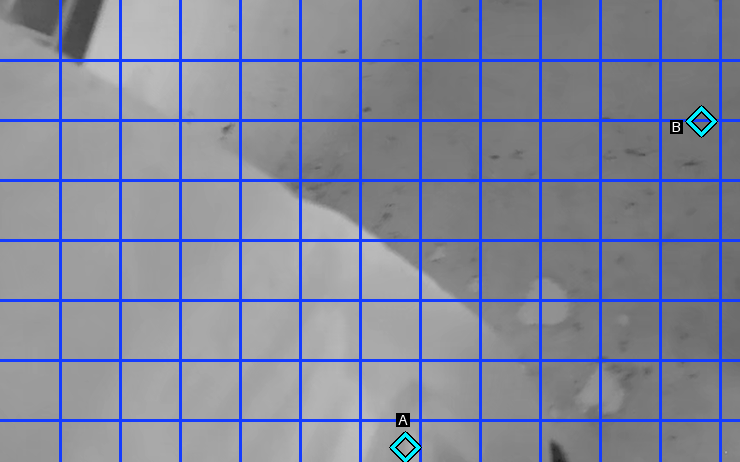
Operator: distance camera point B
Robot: About 18.3 cm
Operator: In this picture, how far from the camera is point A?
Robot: About 9.5 cm
